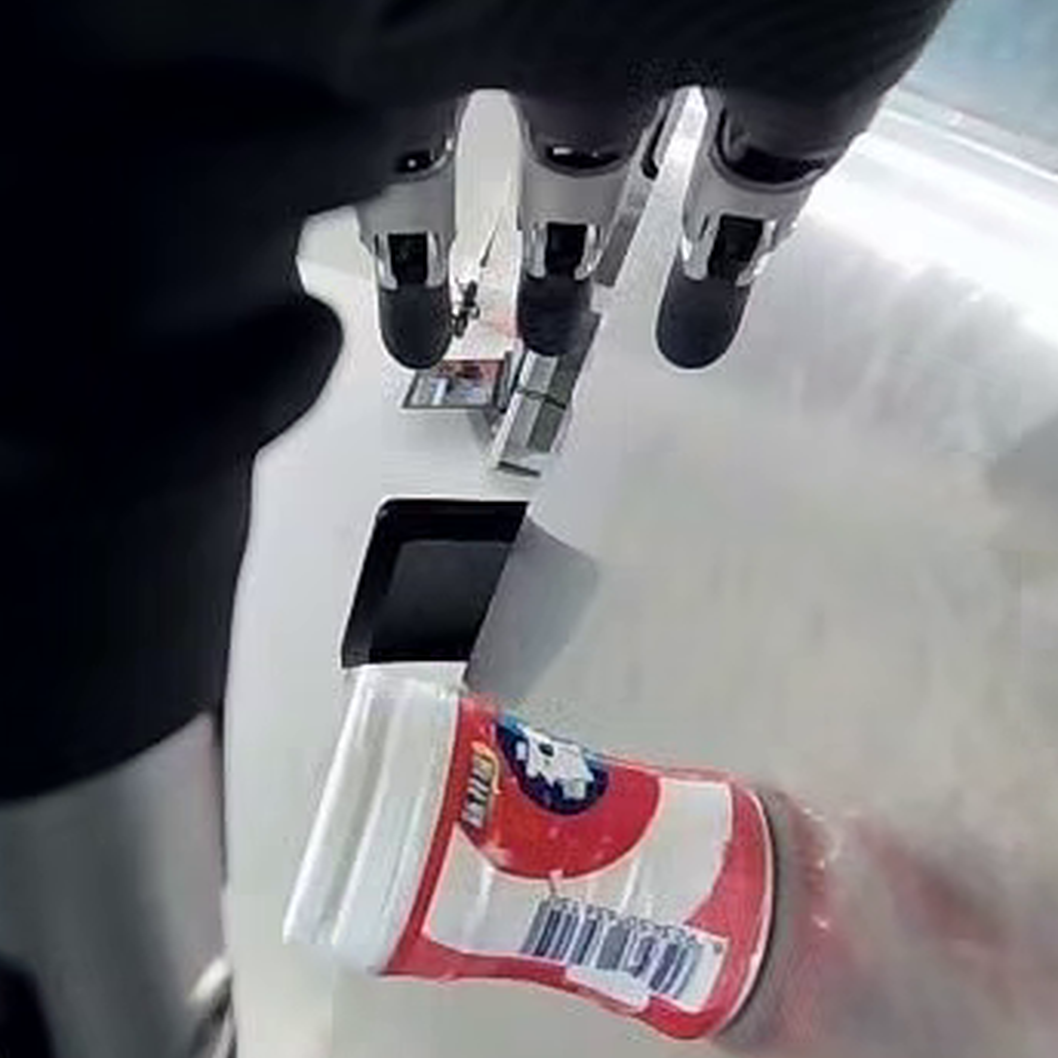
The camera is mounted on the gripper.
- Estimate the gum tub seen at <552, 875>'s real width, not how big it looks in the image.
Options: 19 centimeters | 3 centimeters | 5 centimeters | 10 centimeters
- 5 centimeters
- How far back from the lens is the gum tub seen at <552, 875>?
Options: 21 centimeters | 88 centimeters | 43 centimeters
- 21 centimeters
